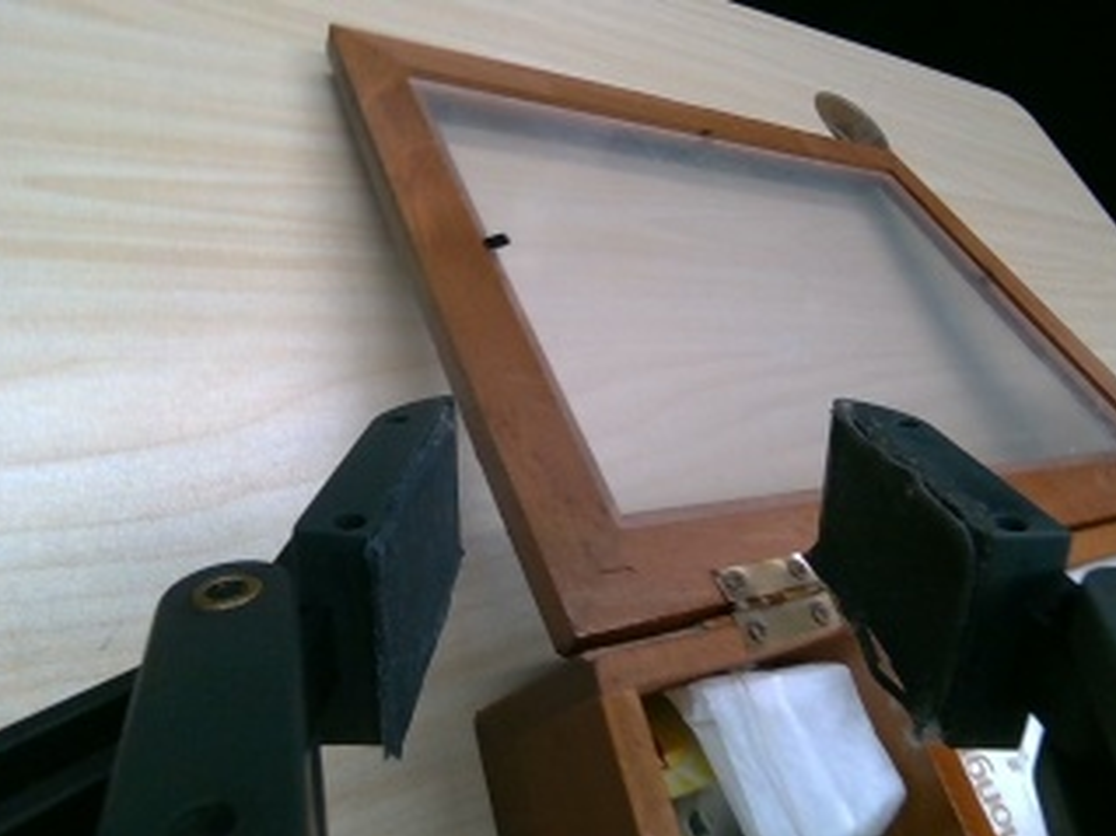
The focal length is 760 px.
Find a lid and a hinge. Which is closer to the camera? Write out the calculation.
Lid: pixel (701, 271), depth ≈ 26.4 cm
Hinge: pixel (774, 589), depth ≈ 13.9 cm
Compare the depths: 13.9 < 26.4
Closer: hinge
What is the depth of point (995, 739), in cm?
7.5
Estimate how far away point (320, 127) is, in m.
0.216
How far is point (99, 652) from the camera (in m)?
0.129
